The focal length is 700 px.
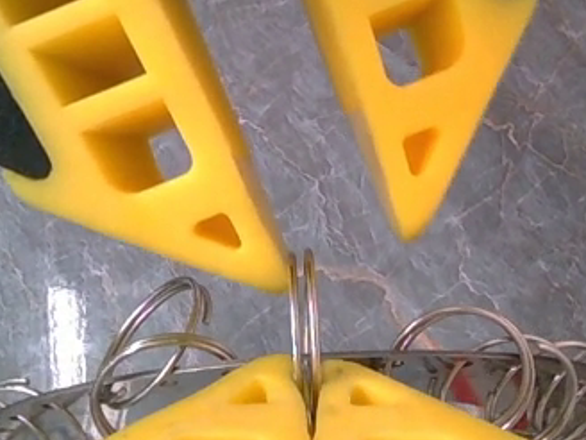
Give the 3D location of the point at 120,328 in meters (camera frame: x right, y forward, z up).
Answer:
(-0.069, 0.289, -0.042)

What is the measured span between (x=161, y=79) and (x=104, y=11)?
0.034ft

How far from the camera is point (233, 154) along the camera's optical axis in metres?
0.09

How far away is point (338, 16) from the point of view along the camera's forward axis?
82mm

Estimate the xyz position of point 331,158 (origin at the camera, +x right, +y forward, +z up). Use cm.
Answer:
(1.7, 31.4, 2.8)

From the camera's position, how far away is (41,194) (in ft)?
0.29

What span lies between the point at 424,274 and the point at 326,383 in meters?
0.21

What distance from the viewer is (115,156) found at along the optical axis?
9.3 cm

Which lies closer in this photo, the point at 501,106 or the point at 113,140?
the point at 113,140

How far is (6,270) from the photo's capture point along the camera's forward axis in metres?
0.31

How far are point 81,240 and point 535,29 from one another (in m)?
0.24

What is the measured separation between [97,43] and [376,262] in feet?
0.71

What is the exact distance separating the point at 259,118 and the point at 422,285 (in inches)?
4.31

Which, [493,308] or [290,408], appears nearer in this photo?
[290,408]

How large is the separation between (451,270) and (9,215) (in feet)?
0.64

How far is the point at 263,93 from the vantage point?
335 mm

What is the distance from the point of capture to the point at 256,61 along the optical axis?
1.129 feet

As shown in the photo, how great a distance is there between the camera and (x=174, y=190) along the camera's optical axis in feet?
0.29

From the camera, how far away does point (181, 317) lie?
0.29m

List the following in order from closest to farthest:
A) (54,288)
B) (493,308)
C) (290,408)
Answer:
(290,408)
(493,308)
(54,288)

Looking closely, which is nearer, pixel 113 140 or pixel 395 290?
pixel 113 140

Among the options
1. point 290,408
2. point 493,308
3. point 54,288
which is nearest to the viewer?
point 290,408

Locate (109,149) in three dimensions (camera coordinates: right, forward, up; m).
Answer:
(-0.024, 0.092, 0.009)
